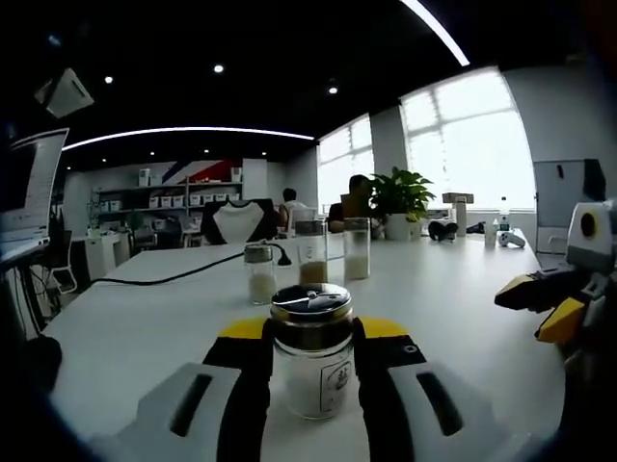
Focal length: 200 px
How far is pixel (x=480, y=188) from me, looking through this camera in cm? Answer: 168 cm.
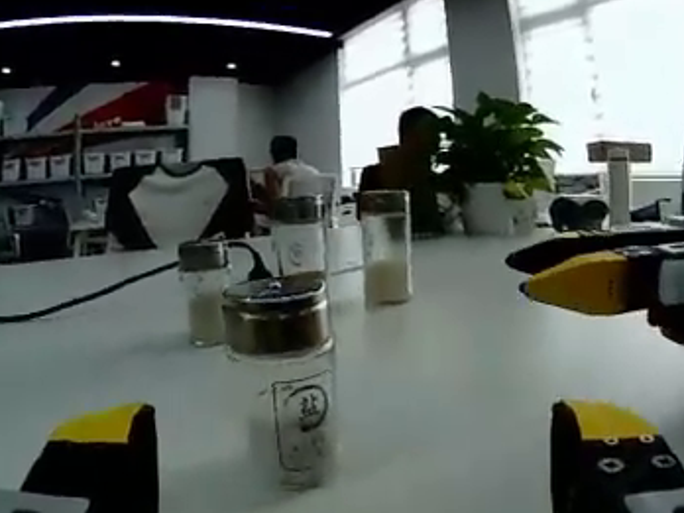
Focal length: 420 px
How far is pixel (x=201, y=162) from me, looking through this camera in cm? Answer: 123 cm.
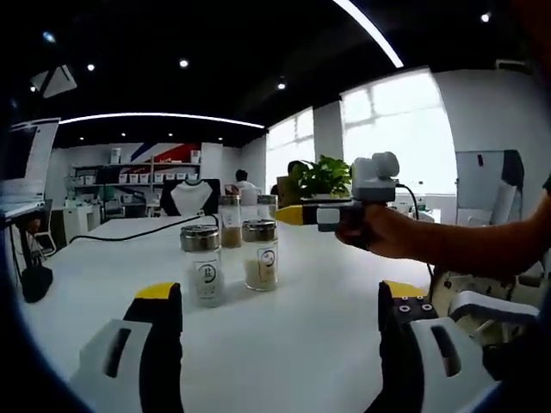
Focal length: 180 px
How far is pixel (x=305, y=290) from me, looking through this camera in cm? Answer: 22 cm.
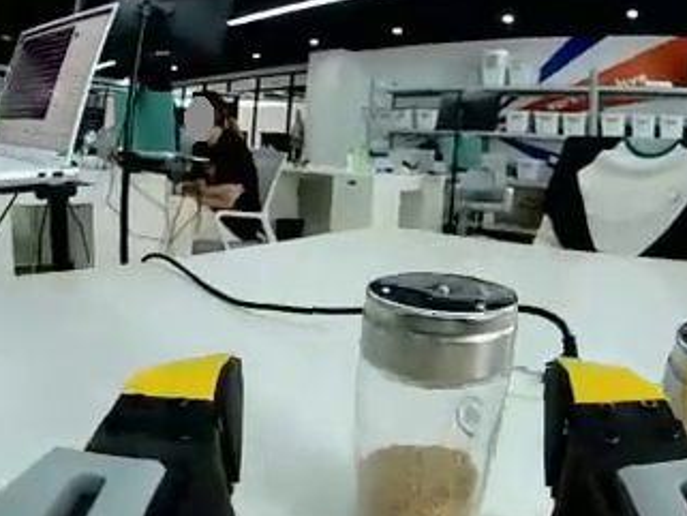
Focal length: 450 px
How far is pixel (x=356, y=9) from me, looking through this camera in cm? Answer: 491 cm.
